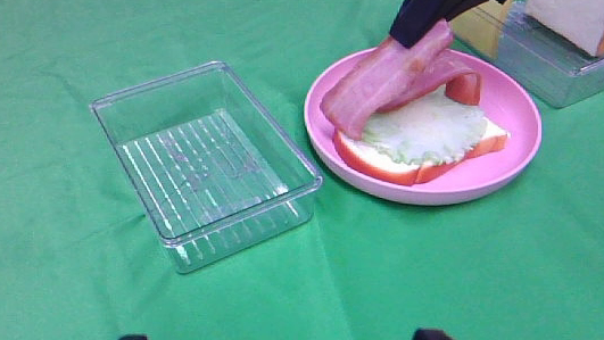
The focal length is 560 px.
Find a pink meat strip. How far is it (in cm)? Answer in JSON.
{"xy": [382, 77], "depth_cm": 46.9}
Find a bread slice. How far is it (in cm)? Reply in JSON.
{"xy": [581, 7], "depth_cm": 60.3}
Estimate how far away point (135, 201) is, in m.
0.490
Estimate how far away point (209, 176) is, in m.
0.507
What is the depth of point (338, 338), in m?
0.398
